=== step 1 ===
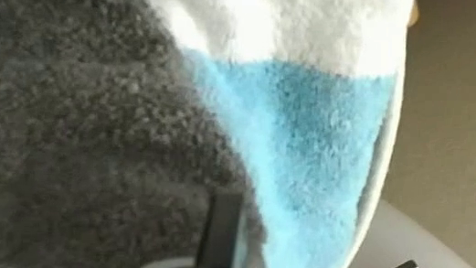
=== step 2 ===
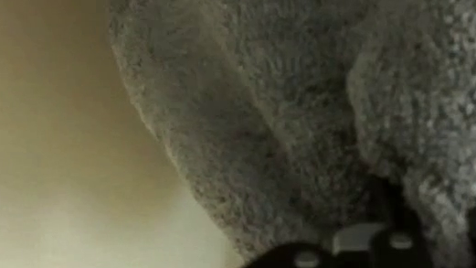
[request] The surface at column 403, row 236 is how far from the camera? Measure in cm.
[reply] 12.9 cm
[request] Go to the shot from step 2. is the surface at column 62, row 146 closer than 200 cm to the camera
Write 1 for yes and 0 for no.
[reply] 1
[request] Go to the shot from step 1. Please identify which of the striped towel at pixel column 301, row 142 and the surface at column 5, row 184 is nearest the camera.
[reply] The surface at column 5, row 184
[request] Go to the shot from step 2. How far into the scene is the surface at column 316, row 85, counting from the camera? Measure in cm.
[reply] 16.1 cm
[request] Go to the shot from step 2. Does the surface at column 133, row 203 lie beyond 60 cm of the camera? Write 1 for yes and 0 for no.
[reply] 1
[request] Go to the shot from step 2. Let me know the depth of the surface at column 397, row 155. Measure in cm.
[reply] 14.3 cm
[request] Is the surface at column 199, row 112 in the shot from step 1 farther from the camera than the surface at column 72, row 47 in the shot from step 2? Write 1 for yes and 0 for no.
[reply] 0
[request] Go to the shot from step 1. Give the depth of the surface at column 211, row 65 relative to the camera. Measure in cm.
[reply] 24.0 cm
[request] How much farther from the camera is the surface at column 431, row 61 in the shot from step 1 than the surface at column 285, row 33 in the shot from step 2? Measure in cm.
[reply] 105.5 cm
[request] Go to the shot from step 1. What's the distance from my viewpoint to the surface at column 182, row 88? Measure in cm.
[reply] 21.5 cm
